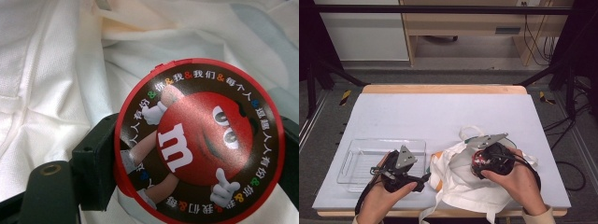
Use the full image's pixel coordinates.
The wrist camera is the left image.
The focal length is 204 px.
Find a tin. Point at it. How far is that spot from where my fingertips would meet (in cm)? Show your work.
Where the fingertips would meet: at (192, 123), depth ≈ 11.2 cm
Tin: at (198, 140), depth ≈ 7.9 cm
Forward = object depth − fingertip depth = 7.9 − 11.2 = -3.3 cm
Right of the fingertips ≈ 0.0 cm
Down from the fingertips ≈ 0.5 cm
Total distance = √(forward² + right² + down²) = √((-3.3)² + 0.0² + 0.5²) = 3.3 cm
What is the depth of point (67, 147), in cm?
14.0
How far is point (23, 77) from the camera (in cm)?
13.4
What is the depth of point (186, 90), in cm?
7.9
